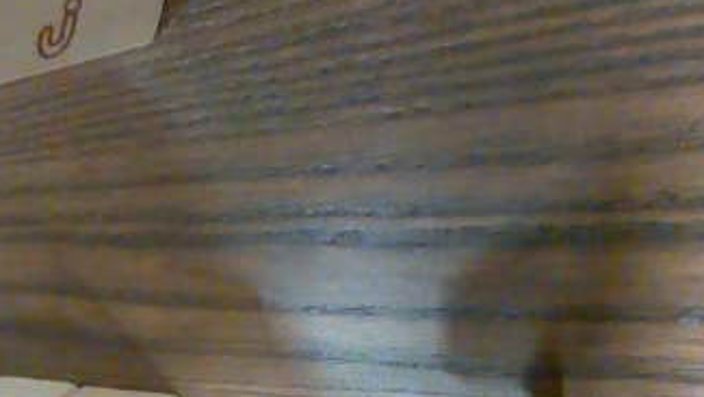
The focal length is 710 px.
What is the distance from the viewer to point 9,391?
157 mm

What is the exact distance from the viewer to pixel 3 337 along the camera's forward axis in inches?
6.20

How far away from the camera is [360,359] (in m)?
0.108

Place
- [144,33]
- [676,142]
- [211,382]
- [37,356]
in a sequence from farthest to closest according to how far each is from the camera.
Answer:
[37,356] > [211,382] > [144,33] > [676,142]

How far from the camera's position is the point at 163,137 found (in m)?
0.111

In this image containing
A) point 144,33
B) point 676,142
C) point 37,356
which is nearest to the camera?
point 676,142

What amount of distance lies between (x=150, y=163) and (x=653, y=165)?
76 millimetres

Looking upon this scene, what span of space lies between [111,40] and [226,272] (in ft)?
0.132

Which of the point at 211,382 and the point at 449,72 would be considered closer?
the point at 449,72

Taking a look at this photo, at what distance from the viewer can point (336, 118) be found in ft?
0.310

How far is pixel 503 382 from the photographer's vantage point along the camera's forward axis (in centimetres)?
9.7

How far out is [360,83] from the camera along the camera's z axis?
0.297 ft

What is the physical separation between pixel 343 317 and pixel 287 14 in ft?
0.148

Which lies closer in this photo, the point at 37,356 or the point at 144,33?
the point at 144,33

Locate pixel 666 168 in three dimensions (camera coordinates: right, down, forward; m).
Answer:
(0.035, -0.003, 0.076)

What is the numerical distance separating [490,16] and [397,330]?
4.7 cm

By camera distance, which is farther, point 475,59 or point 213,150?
point 213,150

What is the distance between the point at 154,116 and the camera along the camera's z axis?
0.363ft

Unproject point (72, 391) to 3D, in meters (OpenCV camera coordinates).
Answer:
(-0.058, 0.040, 0.149)

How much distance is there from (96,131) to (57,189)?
0.018 metres

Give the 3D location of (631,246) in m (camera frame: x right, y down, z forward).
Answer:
(0.033, 0.006, 0.081)

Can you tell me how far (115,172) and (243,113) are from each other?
0.101ft

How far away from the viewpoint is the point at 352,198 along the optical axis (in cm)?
9.8
